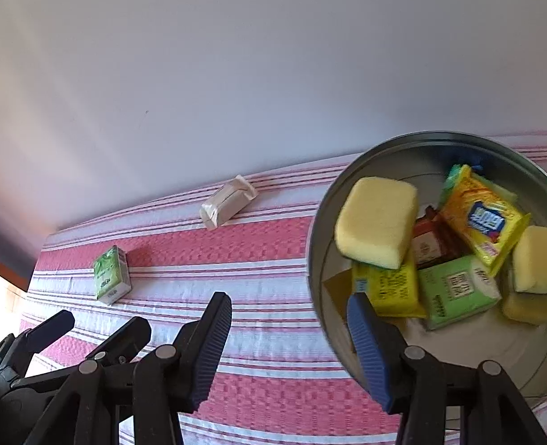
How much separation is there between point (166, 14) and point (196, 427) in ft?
1.301

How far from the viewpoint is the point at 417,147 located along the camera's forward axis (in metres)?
0.239

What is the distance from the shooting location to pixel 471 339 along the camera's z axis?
16.4 cm

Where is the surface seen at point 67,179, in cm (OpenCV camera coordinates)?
(-37.6, -8.0, 39.6)

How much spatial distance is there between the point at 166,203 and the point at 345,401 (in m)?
0.332

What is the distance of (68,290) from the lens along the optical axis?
34.9 centimetres

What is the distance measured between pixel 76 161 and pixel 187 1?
12.43 inches

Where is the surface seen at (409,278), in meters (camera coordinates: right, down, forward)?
(0.095, 0.039, 0.174)

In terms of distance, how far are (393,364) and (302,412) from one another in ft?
0.515

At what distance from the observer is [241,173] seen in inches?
14.90

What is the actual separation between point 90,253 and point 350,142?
1.397ft

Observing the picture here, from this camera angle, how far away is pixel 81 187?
0.410 m

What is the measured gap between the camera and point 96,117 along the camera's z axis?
0.306 meters

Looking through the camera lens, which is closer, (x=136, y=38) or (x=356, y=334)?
(x=356, y=334)

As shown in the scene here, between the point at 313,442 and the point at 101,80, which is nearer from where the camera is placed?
the point at 313,442

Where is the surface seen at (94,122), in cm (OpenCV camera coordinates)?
(-25.5, -14.1, 31.1)

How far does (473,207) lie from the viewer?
18.3 cm

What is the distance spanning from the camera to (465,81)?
235 mm

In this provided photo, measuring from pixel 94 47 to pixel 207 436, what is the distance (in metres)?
0.427

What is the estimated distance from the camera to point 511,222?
15.2 centimetres

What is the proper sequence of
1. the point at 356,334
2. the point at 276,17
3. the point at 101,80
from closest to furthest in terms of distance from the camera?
1. the point at 356,334
2. the point at 276,17
3. the point at 101,80

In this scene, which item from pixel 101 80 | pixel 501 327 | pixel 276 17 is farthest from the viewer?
pixel 101 80
